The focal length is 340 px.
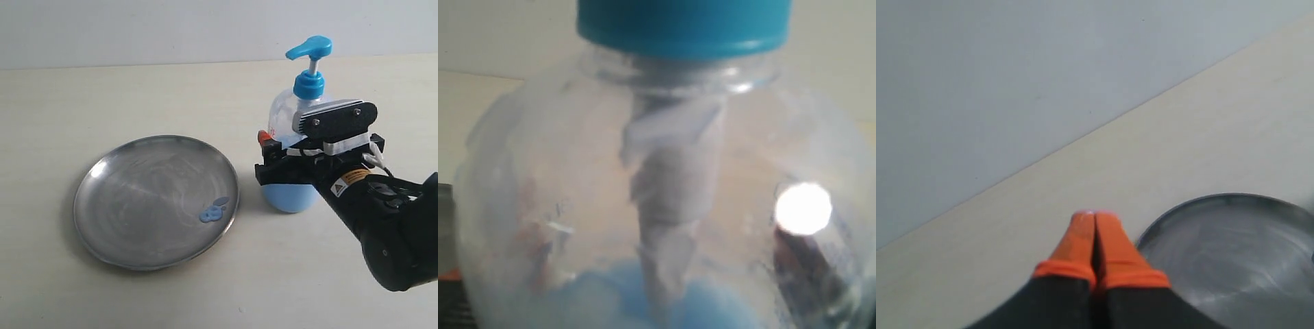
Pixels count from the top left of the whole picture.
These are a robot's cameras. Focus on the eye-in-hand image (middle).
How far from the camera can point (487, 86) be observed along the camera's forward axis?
1.812ft

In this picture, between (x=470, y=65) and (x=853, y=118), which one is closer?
(x=853, y=118)

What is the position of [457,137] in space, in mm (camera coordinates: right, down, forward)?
(-244, -18, 419)

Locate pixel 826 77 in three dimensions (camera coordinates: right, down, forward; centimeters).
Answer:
(22.6, -9.8, 45.1)

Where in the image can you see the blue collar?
(684, 23)

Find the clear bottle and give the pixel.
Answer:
(664, 171)

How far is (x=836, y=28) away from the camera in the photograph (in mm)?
417

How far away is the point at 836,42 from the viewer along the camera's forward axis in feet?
1.395

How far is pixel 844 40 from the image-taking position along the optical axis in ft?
1.385

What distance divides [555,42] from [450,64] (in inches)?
8.45

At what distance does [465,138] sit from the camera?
416 mm

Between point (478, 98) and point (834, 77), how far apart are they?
19.94 inches

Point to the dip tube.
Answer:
(671, 206)

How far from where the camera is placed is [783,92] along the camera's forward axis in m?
0.459

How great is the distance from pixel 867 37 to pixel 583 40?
1.240ft

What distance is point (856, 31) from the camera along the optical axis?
41.4cm

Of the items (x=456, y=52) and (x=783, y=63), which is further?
(x=456, y=52)

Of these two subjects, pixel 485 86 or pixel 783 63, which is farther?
pixel 485 86

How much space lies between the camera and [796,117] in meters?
0.439

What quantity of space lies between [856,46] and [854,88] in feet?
0.186
